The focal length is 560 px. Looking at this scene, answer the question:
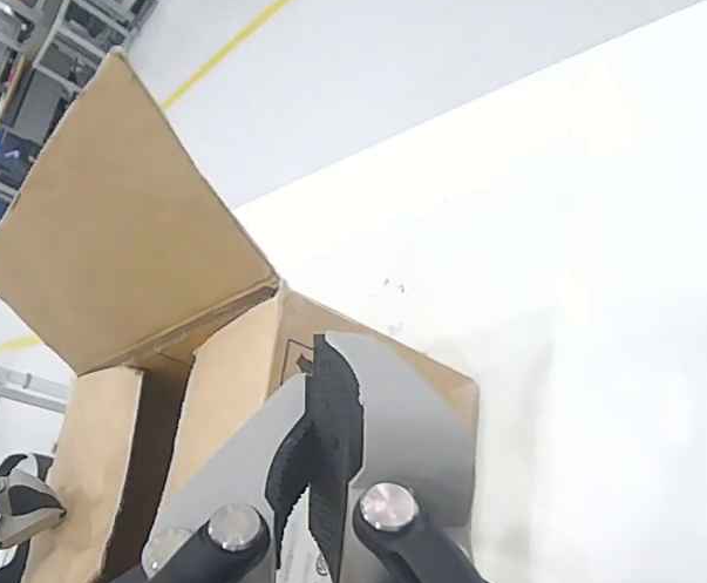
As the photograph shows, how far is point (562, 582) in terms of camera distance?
0.27 meters

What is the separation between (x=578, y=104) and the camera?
1.303 ft

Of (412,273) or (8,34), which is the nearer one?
(412,273)

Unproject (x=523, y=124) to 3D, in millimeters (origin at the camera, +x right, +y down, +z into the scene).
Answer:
(120, -119, 427)

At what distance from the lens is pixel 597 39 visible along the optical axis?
127.5 cm

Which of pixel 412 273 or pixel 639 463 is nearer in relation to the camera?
pixel 639 463

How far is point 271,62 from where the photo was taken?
2.54 meters

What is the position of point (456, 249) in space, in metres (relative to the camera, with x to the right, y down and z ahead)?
(0.074, -0.031, 0.429)

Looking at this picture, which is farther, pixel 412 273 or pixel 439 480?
pixel 412 273

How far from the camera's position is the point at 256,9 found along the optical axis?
2895mm

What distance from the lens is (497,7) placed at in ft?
5.16

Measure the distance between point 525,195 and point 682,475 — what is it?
21.1 cm

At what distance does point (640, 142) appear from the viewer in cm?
35.0

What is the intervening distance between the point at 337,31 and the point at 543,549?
7.230 feet

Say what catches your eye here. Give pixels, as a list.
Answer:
- brown cardboard box (117, 252)

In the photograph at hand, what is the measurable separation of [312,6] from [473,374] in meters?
2.43

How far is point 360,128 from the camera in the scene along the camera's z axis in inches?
72.31

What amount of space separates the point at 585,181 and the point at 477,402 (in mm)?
154
